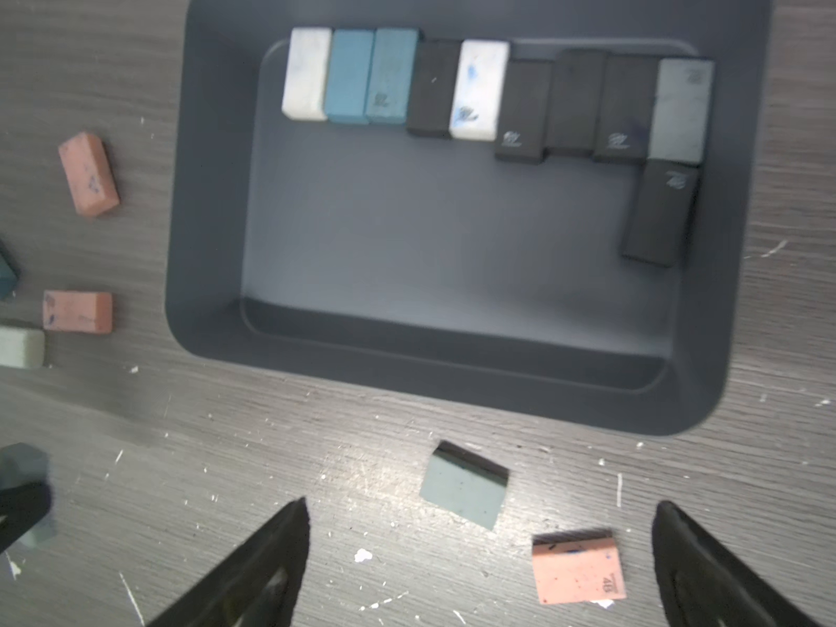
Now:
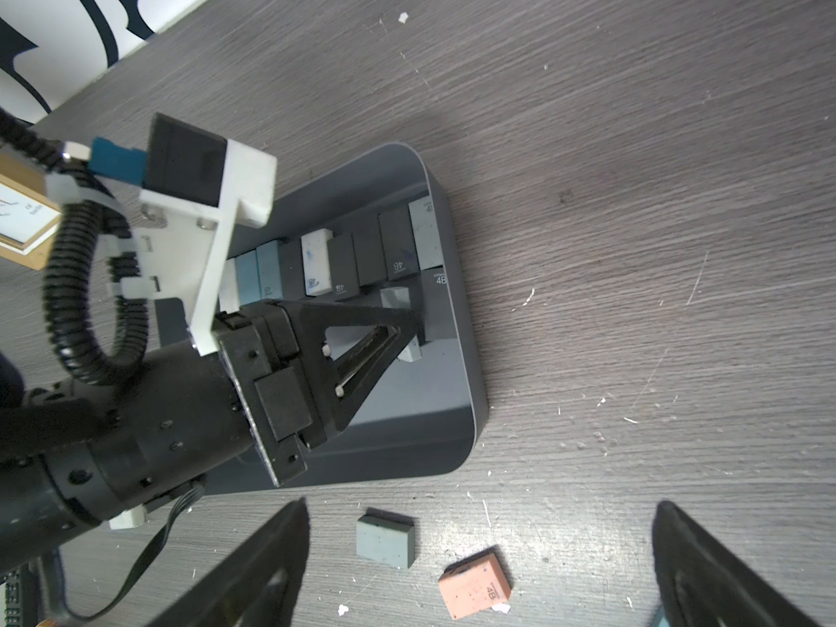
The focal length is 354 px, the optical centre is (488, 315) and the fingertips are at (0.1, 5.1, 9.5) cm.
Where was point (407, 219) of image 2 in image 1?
[650, 81]
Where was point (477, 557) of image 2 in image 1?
[590, 537]
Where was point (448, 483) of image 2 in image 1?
[576, 441]
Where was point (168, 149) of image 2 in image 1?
out of view
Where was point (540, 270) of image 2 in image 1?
[802, 220]
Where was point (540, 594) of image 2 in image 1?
[658, 596]
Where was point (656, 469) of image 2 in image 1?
out of view
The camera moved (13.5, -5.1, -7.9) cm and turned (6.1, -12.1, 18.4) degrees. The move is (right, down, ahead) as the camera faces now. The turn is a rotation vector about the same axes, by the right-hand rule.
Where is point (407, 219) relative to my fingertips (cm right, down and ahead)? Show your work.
In image 1: (650, 81)
Lens distortion: small
Corrected for the turn = (650, 81) rotated by (-6.1, 12.1, -18.4) degrees = (650, 61)
Disparity in x = 650 - 407 = 243 px
Pixels from centre = 650 - 488 = 162 px
Depth = (focal length * move right - pixels from centre * move ahead) / disparity = (354 * 13.5 - 162 * (-7.9)) / 243 = (4779 - (-1279.8)) / 243 = 6058.8 / 243 = 24.9 cm
Right of the camera ~ -5.7 cm
Down from the camera ~ -6.3 cm
Offset = (right, down, depth) - fingertips = (-5.7, -6.3, 24.9) - (0.1, 5.1, 9.5) = (-5.8, -11.4, 15.4) cm
Is that point where the fingertips would close? no
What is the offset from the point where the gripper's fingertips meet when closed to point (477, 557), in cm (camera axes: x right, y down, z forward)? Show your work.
In image 1: (590, 537)
Lens distortion: small
Corrected for the turn = (590, 537) rotated by (-6.1, 12.1, -18.4) degrees = (777, 557)
Disparity in x = 777 - 477 = 300 px
Pixels from centre = 777 - 488 = 289 px
Depth = (focal length * move right - pixels from centre * move ahead) / disparity = (354 * 13.5 - 289 * (-7.9)) / 300 = (4779 - (-2283.1)) / 300 = 7062.1 / 300 = 23.5 cm
Right of the camera ~ -0.7 cm
Down from the camera ~ 15.0 cm
Offset = (right, down, depth) - fingertips = (-0.7, 15.0, 23.5) - (0.1, 5.1, 9.5) = (-0.8, 9.9, 14.0) cm
Is that point where the fingertips would close? no
